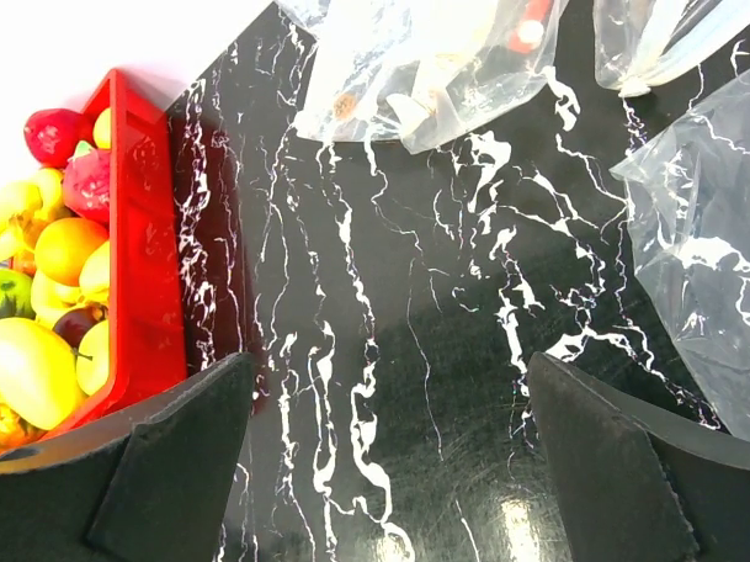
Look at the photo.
Input: Should a centred tool travel away from or towards the right side of the frame to grab the red tray at x=145, y=301?
Output: away from
Input: If you covered the half of the photo that doesn't show the part of the red tray at x=145, y=301, which half would stay visible, right or left?
Output: left
